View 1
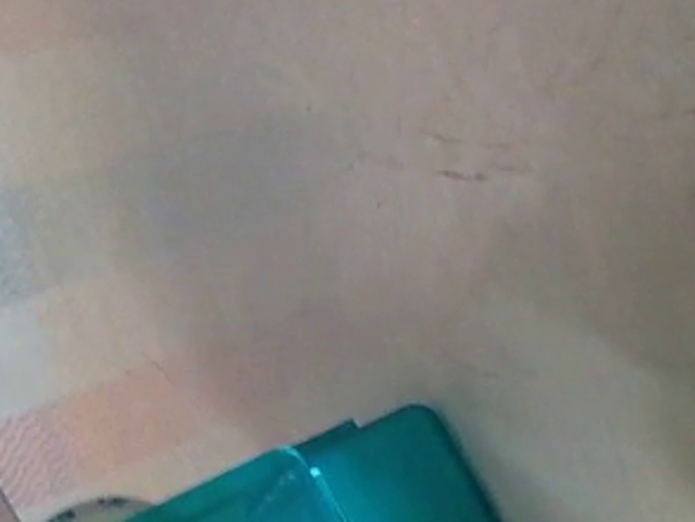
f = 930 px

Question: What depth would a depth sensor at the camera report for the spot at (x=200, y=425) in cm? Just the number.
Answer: 23.0

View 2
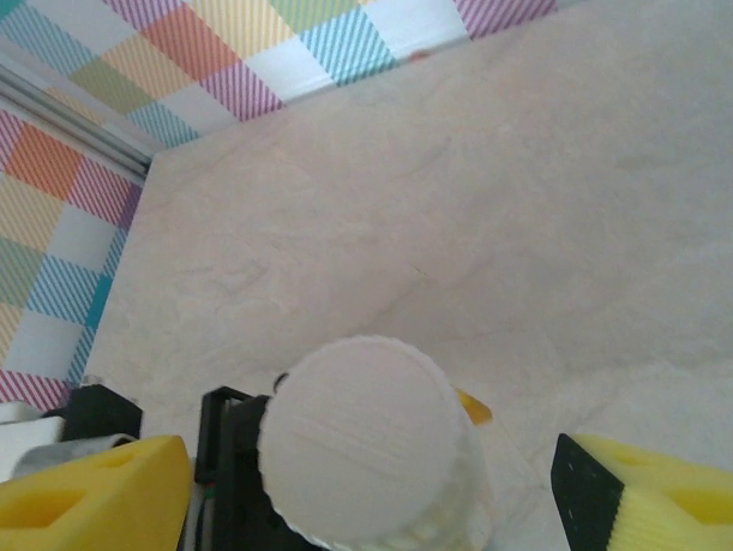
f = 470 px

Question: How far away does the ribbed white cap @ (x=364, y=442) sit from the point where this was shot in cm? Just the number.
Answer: 8.7

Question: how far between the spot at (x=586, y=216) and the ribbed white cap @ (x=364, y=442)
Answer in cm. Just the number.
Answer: 33.5

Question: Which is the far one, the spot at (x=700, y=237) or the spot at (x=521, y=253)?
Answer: spot at (x=521, y=253)

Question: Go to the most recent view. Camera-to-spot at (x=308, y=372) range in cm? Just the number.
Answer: 9.7

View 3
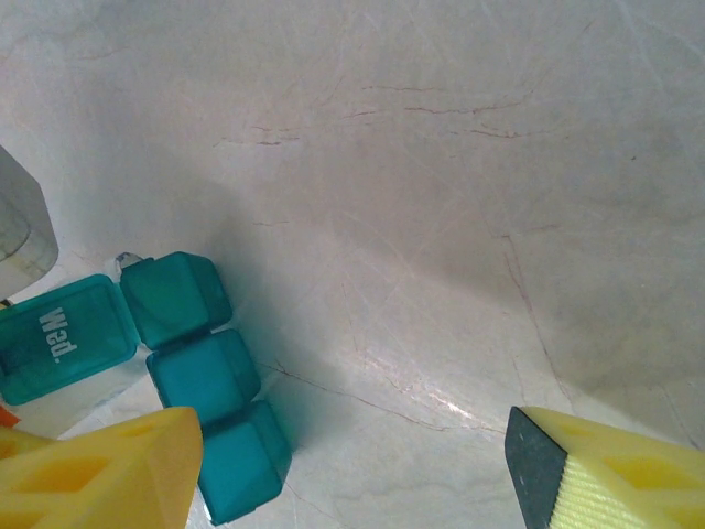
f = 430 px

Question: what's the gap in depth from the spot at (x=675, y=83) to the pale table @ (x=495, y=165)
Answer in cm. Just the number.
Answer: 2.1

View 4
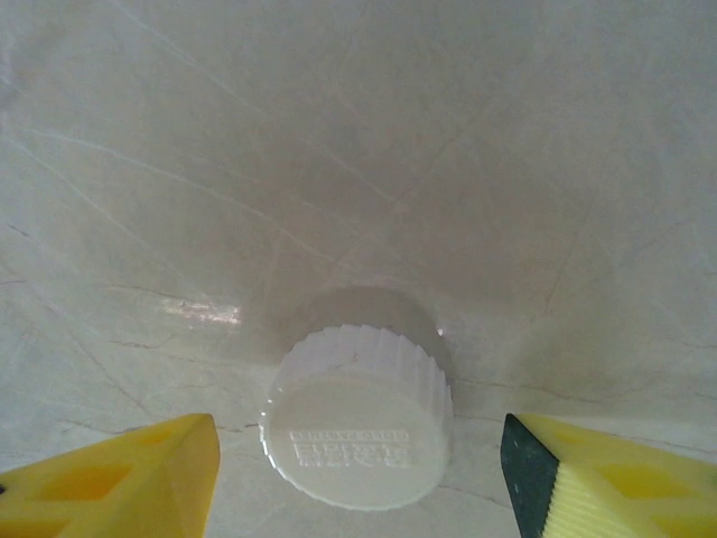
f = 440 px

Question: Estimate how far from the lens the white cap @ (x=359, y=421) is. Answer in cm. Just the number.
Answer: 8.9

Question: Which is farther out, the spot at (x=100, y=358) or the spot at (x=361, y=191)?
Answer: spot at (x=100, y=358)

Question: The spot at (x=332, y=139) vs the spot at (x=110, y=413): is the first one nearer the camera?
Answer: Yes.

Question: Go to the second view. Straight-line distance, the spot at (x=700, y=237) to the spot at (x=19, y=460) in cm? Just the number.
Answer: 37.8

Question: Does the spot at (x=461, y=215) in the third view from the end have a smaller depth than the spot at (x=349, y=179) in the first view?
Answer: No.

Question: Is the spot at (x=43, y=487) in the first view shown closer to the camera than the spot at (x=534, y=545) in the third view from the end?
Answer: No.

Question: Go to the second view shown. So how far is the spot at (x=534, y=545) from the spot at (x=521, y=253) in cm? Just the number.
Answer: 20.9

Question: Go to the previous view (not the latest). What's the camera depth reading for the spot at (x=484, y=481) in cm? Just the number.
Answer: 12.0

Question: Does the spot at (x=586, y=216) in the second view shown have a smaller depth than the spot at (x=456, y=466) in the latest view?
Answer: No.

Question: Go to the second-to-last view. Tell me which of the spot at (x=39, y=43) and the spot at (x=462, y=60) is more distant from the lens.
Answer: spot at (x=39, y=43)

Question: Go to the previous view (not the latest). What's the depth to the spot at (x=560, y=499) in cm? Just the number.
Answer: 7.1

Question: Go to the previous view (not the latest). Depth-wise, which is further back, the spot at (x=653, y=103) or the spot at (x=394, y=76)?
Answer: spot at (x=394, y=76)

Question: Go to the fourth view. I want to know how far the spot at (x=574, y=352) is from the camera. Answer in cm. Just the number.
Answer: 9.0

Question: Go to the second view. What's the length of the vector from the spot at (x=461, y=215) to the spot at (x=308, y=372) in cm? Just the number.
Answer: 35.0

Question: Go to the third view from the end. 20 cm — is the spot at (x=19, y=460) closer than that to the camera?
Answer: Yes.

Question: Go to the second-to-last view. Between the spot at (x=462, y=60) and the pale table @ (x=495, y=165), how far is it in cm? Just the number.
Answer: 2.7

